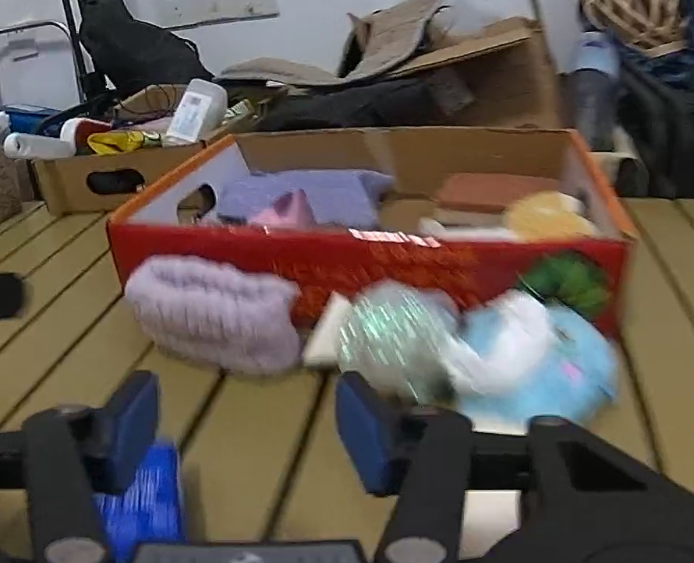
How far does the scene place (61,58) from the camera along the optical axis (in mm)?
1121

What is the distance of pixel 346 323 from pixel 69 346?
0.202 metres

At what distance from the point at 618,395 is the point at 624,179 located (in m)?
0.335

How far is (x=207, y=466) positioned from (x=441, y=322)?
132 mm

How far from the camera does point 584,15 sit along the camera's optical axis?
862 mm

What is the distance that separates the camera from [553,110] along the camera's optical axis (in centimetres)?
65.6

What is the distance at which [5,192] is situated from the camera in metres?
0.601

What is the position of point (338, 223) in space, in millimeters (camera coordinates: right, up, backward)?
(-7, 46, -462)

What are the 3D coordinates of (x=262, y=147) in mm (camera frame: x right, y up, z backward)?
(-80, 129, -547)

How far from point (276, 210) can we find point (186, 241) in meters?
0.072

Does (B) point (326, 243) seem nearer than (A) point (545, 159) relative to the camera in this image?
Yes

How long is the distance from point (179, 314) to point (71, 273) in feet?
0.716

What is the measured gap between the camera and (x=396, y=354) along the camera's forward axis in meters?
0.273

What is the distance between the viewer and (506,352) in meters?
0.256

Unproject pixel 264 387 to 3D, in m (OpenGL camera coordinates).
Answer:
(-0.045, -0.059, -0.319)

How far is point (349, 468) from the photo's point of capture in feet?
0.869

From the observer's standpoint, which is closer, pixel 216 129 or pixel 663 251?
pixel 663 251

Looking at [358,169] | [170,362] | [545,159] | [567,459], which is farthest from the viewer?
[358,169]

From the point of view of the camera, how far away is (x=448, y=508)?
7.2 centimetres

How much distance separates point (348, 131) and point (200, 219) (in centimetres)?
16.1

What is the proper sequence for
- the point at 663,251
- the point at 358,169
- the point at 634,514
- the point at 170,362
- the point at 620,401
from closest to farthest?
the point at 634,514 → the point at 620,401 → the point at 170,362 → the point at 663,251 → the point at 358,169

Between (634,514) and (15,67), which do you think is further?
(15,67)

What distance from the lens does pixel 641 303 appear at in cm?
36.0
